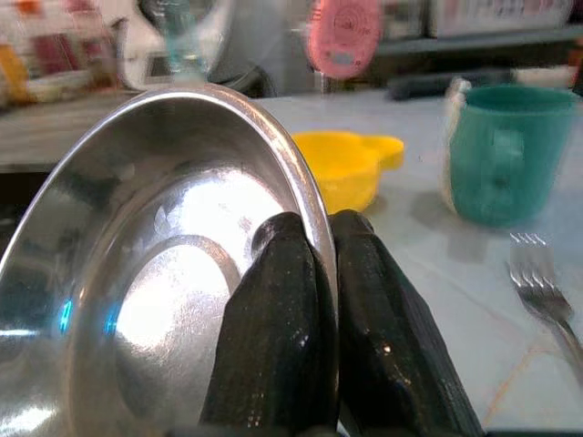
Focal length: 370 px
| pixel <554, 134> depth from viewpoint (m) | 0.22 |
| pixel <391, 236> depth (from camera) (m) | 0.28 |
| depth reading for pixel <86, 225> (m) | 0.16 |
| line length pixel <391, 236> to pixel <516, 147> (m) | 0.10 |
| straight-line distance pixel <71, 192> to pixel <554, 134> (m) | 0.26 |
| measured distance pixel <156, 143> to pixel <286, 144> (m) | 0.08 |
